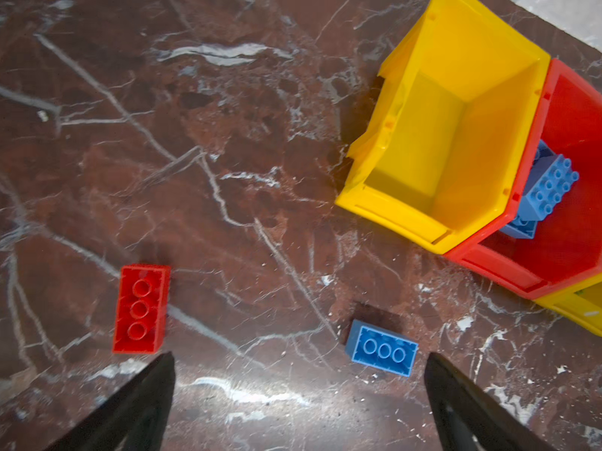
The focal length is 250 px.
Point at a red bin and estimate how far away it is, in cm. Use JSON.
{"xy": [584, 117], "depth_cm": 25.0}
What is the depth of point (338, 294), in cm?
26.0
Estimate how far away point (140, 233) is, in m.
0.224
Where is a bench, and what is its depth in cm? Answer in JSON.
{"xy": [56, 156], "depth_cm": 21.2}
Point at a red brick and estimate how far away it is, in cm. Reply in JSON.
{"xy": [141, 308], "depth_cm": 20.5}
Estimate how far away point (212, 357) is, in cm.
23.5
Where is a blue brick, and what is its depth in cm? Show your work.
Pixel: (380, 353)
Edges: (347, 339), (415, 358)
Apparent span = √((415 − 347)² + (358 − 339)²) = 71 px
True span ≈ 7.0 cm
Depth = focal length × true span ÷ apparent span = 250 × 7.0 ÷ 71 = 24.6 cm
